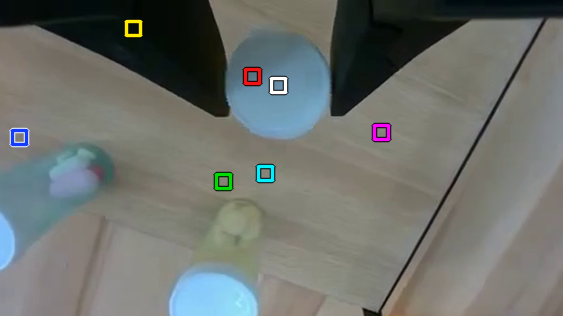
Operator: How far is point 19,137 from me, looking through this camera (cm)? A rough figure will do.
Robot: 16 centimetres.
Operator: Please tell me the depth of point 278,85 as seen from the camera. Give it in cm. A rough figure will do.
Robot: 9 centimetres.
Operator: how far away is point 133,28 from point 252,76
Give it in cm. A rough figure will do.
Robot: 3 centimetres.
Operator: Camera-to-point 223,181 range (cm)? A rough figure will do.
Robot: 17 centimetres.
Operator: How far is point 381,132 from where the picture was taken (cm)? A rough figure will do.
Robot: 16 centimetres.
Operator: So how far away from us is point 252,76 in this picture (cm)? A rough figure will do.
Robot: 9 centimetres.
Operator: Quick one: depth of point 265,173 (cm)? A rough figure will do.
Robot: 16 centimetres.
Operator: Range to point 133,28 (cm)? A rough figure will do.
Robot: 6 centimetres.
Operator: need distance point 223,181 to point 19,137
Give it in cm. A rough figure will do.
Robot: 9 centimetres.
